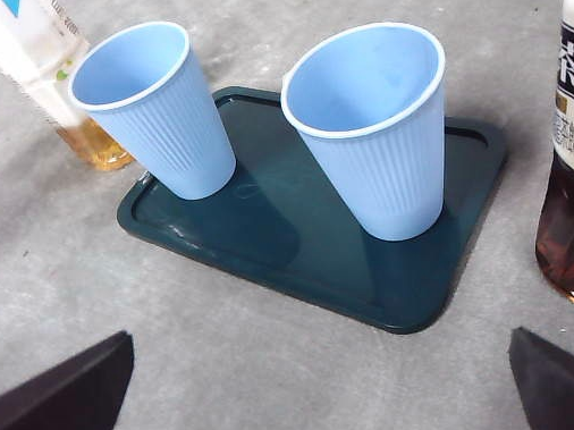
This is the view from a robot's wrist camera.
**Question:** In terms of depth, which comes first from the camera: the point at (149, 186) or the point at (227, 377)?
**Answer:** point at (227, 377)

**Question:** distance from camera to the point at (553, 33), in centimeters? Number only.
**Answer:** 37.3

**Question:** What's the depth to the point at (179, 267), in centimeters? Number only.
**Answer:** 36.3

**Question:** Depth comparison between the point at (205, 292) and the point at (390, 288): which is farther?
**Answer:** point at (205, 292)

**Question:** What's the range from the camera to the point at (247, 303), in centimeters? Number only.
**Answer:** 32.6

